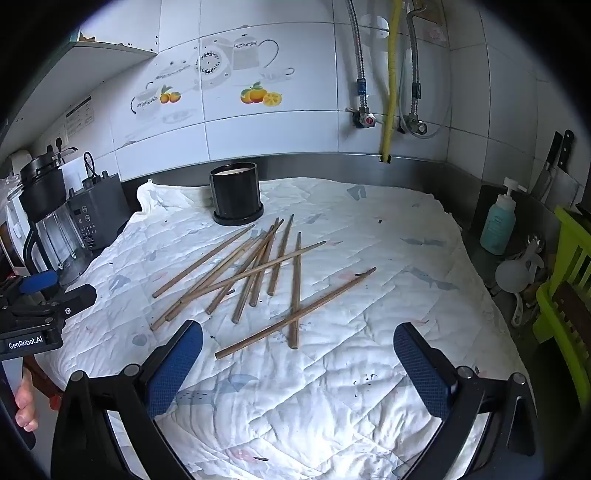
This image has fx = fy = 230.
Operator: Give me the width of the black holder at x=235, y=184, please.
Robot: 100 millimeters
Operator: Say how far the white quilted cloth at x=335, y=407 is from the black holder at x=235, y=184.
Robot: 399 millimeters
